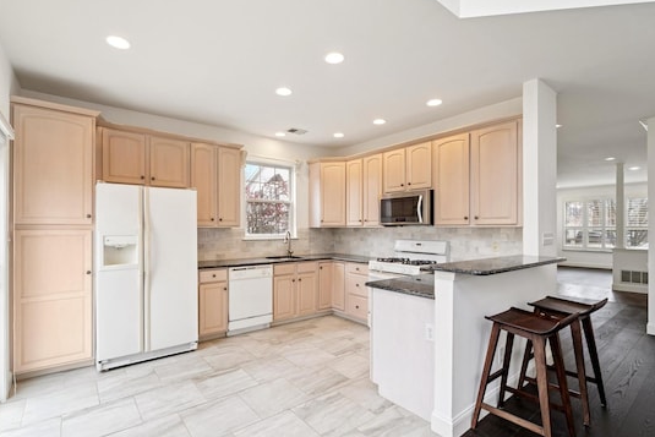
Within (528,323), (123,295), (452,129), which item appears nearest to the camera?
(528,323)

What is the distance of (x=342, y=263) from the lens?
15.8 feet

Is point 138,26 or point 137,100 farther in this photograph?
point 137,100

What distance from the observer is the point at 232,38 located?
2338 mm

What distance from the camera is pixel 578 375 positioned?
2326 millimetres

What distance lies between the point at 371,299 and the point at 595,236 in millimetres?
11361

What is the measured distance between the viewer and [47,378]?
265 centimetres

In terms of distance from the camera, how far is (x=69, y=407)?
7.40ft

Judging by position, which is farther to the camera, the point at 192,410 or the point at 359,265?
the point at 359,265

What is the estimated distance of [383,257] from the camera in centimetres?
490

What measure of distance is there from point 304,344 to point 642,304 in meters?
6.02

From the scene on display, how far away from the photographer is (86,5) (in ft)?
6.35

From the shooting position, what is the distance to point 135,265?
9.96 feet

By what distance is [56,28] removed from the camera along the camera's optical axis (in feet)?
7.04

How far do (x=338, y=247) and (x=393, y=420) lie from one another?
3.58 meters

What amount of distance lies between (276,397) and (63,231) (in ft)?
7.71

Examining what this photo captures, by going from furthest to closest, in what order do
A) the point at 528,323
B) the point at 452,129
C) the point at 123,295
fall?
the point at 452,129
the point at 123,295
the point at 528,323

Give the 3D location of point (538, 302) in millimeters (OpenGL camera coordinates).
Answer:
(1529, -626, -2501)

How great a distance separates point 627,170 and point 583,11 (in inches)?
341

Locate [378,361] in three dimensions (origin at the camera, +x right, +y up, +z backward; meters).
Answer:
(0.40, -1.14, -2.60)

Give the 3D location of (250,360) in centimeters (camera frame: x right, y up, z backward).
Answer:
(-78, -142, -318)

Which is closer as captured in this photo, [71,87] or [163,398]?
[163,398]

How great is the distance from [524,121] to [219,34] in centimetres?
272
